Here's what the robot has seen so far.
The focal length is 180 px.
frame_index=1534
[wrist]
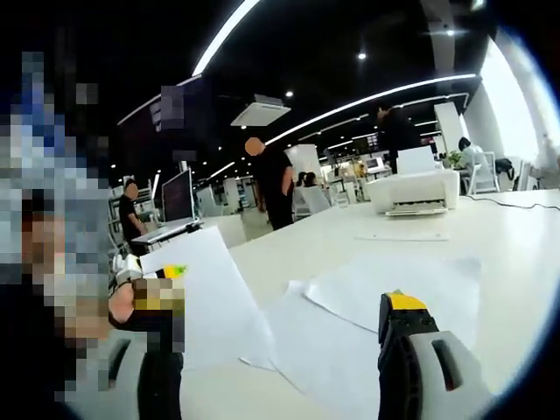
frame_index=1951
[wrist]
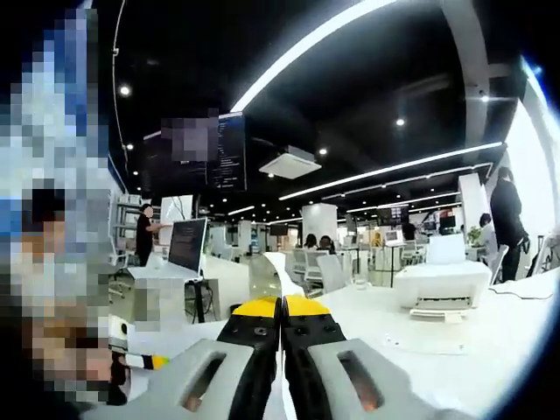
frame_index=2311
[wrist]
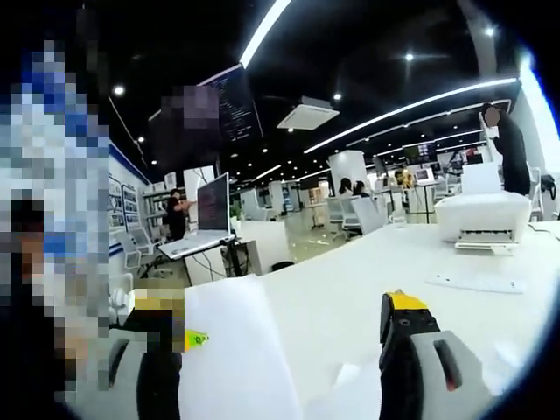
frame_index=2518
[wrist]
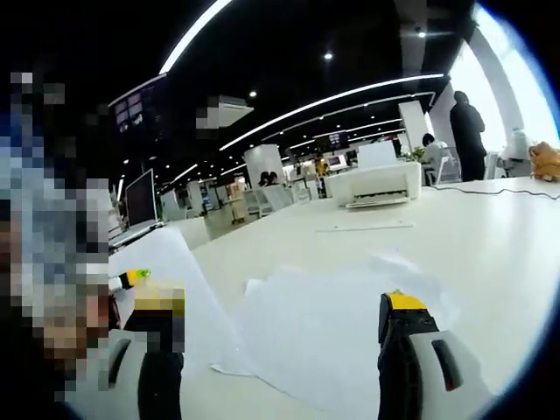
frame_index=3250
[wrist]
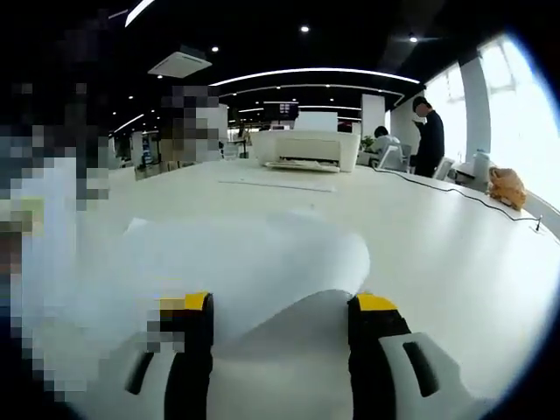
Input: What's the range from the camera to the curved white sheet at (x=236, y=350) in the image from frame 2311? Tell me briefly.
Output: Roughly 181 millimetres from the viewpoint.
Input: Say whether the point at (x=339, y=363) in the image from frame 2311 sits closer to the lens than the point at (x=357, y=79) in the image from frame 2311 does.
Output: yes
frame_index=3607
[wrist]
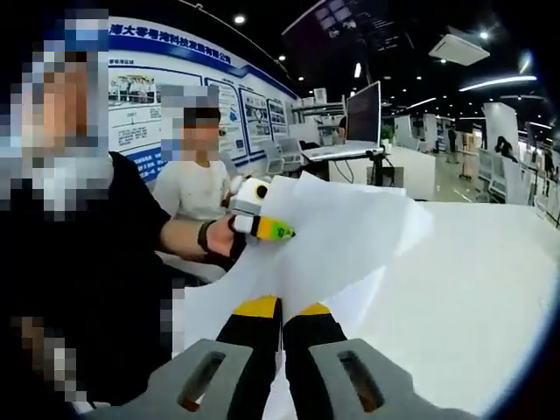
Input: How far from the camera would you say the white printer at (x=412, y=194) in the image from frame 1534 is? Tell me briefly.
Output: 621 millimetres, roughly.
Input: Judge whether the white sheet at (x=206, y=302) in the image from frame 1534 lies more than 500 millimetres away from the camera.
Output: no
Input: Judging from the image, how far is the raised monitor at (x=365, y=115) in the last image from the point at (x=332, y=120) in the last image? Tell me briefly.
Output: About 4318 millimetres apart.
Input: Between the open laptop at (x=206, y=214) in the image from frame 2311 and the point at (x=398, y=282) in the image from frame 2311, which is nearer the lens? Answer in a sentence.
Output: The nearer one is the point at (x=398, y=282) in the image from frame 2311.
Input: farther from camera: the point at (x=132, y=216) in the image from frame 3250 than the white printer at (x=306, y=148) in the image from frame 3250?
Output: no
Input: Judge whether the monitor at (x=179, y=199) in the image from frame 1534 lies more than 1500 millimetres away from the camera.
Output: no
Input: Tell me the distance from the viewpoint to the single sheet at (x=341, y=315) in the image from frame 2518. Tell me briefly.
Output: Roughly 197 millimetres from the viewpoint.
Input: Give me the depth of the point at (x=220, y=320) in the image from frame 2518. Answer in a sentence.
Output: That's 234 millimetres.
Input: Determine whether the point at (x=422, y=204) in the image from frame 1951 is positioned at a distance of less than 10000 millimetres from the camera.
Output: yes
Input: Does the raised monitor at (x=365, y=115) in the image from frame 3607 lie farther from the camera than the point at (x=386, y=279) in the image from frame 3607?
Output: yes
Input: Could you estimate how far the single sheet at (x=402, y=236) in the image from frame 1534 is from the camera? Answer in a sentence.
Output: That's 430 millimetres.
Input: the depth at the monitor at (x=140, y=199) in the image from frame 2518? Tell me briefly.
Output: About 702 millimetres from the camera.
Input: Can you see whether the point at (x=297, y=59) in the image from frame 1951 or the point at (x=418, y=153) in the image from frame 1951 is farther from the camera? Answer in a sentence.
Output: The more distant is the point at (x=418, y=153) in the image from frame 1951.
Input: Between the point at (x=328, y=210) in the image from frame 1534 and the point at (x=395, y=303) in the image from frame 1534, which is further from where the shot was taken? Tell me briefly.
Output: Probably the point at (x=328, y=210) in the image from frame 1534.
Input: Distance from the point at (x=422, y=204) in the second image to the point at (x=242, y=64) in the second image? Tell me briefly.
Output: Around 6293 millimetres.
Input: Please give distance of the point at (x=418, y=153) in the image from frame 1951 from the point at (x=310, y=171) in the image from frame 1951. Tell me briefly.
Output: ~2561 millimetres
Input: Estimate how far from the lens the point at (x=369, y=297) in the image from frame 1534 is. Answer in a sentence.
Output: It's about 246 millimetres away.
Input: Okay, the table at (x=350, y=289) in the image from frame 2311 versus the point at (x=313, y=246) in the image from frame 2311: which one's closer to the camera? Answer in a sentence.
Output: The table at (x=350, y=289) in the image from frame 2311 is the nearer one.
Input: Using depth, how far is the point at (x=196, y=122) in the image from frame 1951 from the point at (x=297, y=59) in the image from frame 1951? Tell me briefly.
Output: Best guess: 1224 millimetres.
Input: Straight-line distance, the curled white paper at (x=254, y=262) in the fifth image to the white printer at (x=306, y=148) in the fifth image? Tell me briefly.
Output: Close to 609 millimetres.
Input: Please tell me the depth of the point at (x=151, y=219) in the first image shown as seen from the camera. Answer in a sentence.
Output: I'd estimate 3778 millimetres.
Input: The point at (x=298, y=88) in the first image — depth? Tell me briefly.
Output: 3003 millimetres or so.
